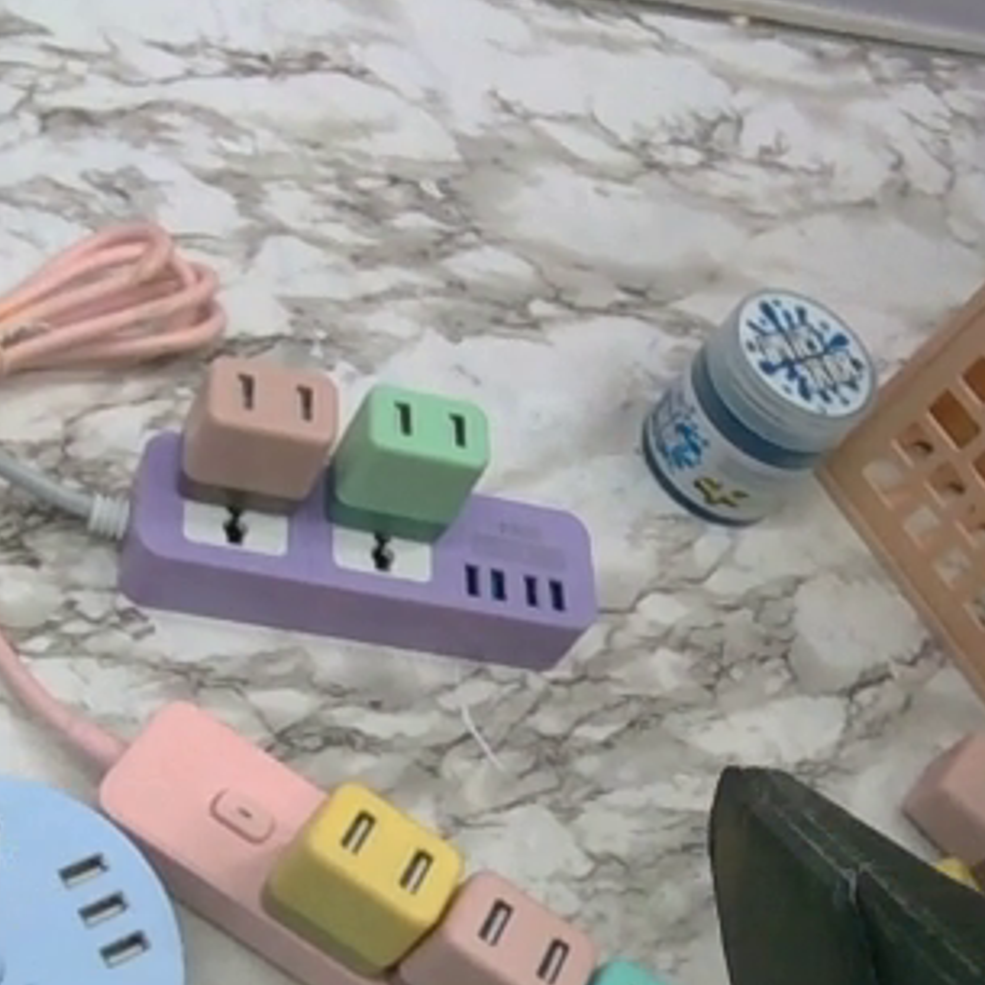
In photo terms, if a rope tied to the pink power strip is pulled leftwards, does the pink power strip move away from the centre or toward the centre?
away from the centre

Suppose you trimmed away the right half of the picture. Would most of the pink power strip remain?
yes

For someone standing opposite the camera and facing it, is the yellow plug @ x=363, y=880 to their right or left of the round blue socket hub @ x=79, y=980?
left

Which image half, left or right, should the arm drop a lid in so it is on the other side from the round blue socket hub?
right

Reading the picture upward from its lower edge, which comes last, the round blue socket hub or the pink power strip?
the pink power strip

